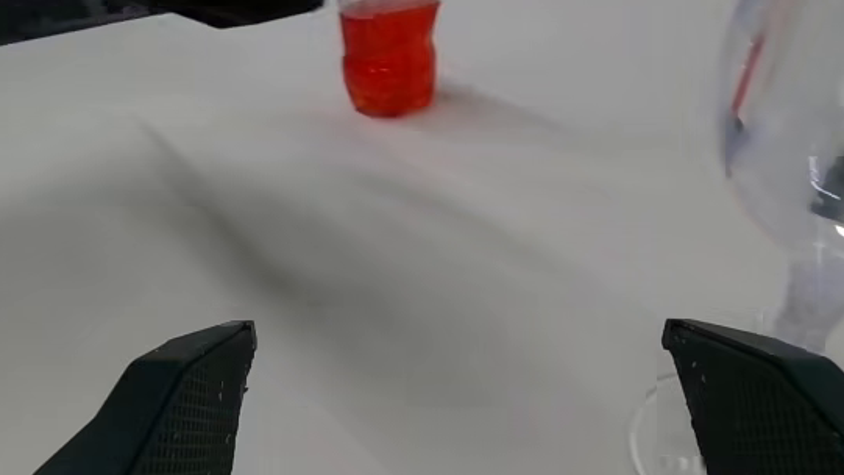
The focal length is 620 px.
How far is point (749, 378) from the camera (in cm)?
8.0
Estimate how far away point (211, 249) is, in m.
0.302
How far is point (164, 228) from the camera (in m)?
0.318
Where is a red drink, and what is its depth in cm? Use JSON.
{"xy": [387, 30], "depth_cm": 37.3}
